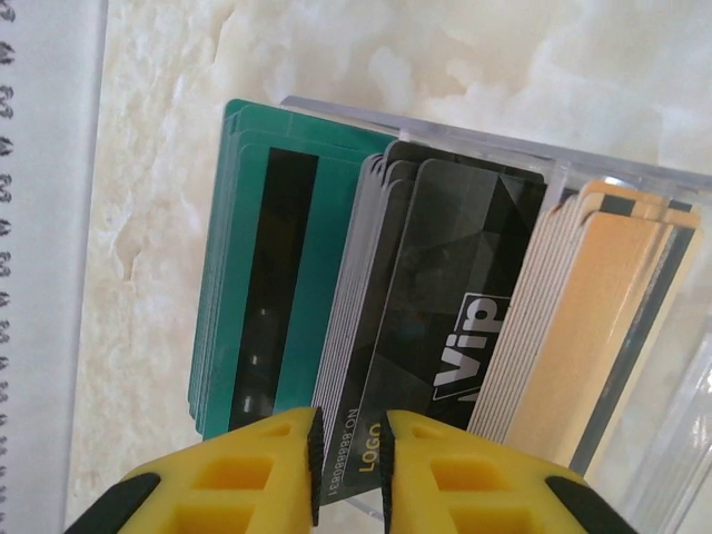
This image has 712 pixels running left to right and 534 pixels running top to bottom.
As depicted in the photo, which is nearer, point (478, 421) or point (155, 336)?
point (478, 421)

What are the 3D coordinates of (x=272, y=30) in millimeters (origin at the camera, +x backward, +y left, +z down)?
(-193, 34, -107)

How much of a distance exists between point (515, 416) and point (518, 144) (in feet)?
0.283

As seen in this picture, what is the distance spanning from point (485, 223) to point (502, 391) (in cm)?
3.6

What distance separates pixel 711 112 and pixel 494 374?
3.46 inches

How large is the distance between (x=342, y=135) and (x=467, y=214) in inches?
1.41

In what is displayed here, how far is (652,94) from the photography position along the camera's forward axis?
11.6cm

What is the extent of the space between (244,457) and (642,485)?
122 millimetres

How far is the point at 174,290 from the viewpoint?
26.3 centimetres

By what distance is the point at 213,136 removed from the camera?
22.5 cm

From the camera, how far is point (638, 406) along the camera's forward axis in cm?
12.5

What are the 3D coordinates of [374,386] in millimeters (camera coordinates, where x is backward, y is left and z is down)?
(-104, -6, 28)

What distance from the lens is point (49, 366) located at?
1.265ft

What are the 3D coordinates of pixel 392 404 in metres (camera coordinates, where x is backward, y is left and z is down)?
(-0.107, -0.011, 0.033)

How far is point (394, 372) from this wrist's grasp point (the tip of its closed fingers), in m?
0.018

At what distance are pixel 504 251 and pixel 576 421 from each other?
0.040 meters

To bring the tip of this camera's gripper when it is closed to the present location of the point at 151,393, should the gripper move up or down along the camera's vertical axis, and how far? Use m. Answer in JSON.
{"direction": "down", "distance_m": 0.049}

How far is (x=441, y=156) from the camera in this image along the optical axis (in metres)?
0.091

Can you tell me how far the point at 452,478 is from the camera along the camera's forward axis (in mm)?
72

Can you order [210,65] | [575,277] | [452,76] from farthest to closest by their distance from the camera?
1. [210,65]
2. [452,76]
3. [575,277]

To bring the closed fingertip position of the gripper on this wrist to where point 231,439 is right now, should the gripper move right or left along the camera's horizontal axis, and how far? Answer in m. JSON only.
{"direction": "left", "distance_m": 0.021}

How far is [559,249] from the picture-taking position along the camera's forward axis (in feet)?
0.270

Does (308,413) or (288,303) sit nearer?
(308,413)

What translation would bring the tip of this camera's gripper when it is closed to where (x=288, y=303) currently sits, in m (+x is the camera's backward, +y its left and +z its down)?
(-0.022, 0.017, -0.026)

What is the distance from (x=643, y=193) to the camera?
85 mm

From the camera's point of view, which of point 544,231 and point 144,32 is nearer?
point 544,231

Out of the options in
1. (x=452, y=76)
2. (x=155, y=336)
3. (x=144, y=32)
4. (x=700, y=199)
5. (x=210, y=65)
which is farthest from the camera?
(x=155, y=336)
